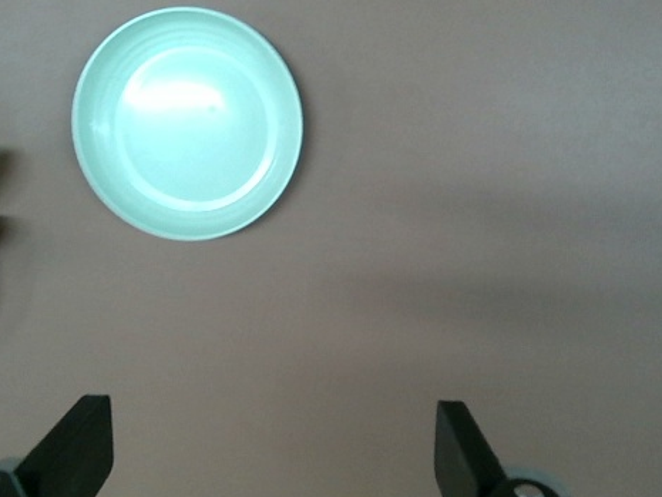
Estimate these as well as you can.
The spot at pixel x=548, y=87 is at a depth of 49.5 cm.
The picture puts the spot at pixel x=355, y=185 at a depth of 50.8 cm.
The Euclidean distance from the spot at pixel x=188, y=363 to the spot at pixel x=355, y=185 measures 23.7 cm.
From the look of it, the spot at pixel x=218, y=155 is 49.2 cm from the camera.
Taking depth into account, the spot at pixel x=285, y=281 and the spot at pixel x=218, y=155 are 13.3 cm apart.
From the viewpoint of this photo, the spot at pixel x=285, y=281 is 52.5 cm away.
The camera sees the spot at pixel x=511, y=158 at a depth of 50.8 cm.
